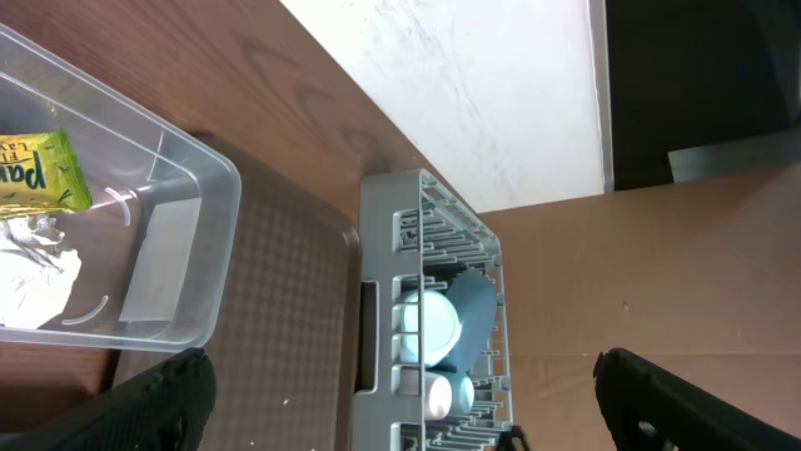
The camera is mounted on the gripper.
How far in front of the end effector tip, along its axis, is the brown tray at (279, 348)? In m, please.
Approx. 0.262 m.

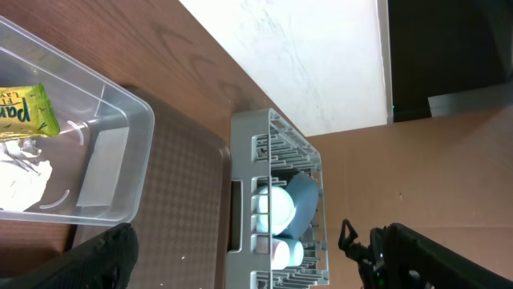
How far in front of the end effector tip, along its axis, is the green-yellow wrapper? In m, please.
Approx. 0.145 m.

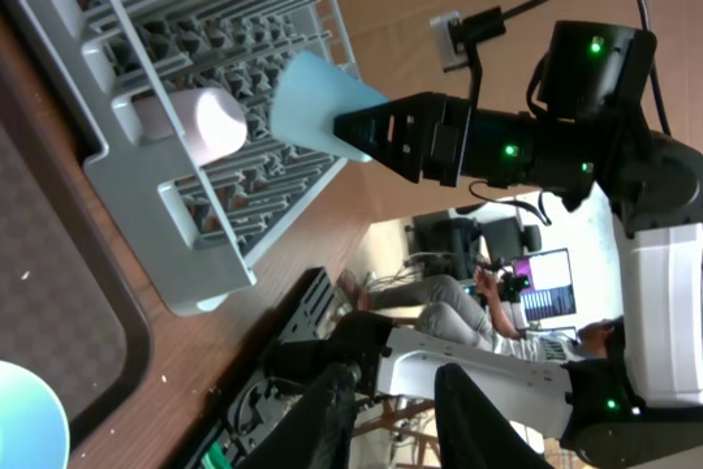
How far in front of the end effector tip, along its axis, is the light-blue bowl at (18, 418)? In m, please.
Approx. 0.107 m.

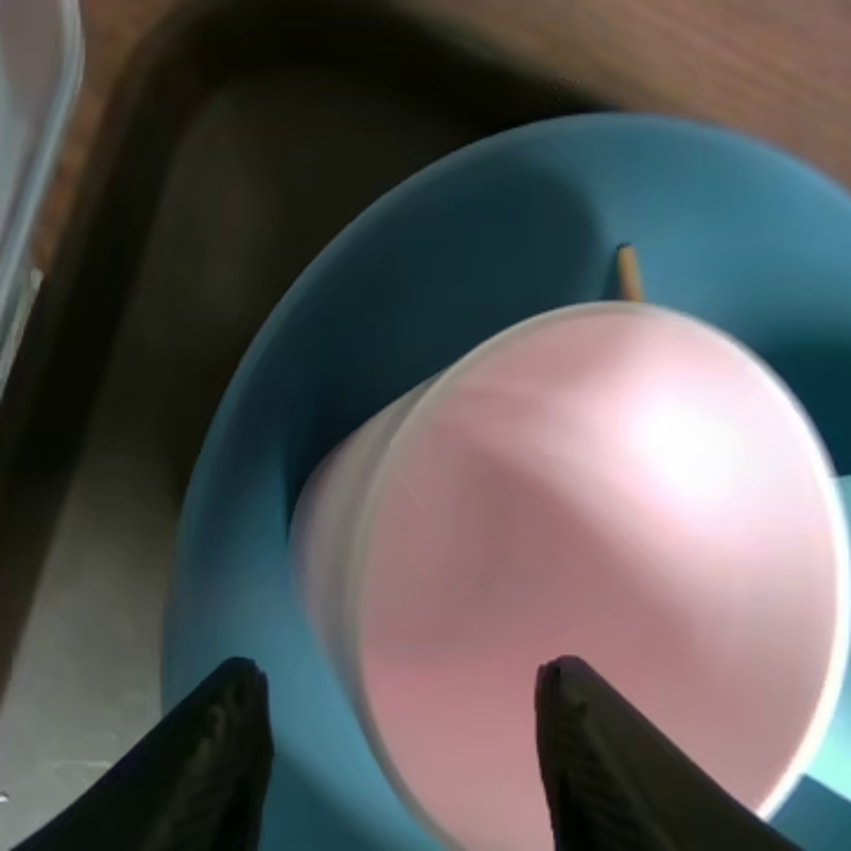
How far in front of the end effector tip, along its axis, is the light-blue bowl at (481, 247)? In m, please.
Approx. 0.096 m.

